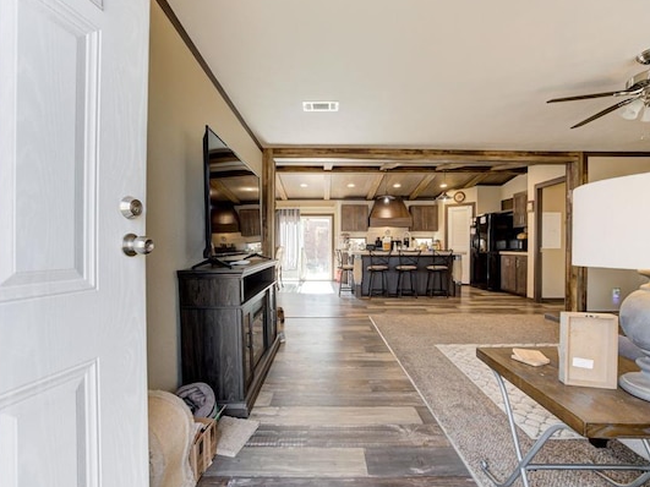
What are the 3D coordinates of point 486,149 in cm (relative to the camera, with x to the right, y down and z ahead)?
(239, -139, 473)

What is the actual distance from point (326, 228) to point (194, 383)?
24.2 ft

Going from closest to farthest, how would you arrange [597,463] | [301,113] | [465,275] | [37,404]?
[37,404]
[597,463]
[301,113]
[465,275]

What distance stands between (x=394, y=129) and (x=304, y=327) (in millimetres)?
2691

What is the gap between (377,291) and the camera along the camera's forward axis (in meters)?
6.57

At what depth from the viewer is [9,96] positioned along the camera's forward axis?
1.71ft

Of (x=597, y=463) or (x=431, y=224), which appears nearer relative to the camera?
(x=597, y=463)

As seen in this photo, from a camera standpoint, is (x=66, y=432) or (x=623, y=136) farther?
(x=623, y=136)

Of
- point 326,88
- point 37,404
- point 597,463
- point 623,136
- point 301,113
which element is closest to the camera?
point 37,404

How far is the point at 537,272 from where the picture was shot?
5.90 metres

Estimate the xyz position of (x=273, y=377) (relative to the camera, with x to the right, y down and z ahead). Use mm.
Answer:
(-415, 1075, 2512)

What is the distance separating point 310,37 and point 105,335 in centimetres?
208

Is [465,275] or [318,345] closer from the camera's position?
[318,345]

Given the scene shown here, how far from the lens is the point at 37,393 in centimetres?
55

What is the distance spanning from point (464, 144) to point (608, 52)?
2.26m

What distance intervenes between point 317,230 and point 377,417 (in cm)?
728

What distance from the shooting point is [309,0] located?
1739 mm

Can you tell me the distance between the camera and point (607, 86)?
269 cm

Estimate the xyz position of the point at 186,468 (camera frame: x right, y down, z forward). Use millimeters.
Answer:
(-605, 981, 1358)

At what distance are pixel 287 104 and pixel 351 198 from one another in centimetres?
582

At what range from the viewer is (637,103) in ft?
8.09

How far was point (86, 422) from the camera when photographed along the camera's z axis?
65cm

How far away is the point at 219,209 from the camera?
2022mm
